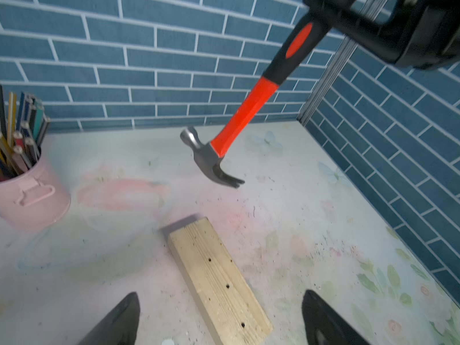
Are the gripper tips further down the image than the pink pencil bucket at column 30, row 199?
yes

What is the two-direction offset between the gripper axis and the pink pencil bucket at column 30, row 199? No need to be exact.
left 11 in, down 2 in

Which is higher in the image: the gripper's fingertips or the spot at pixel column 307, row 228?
the spot at pixel column 307, row 228

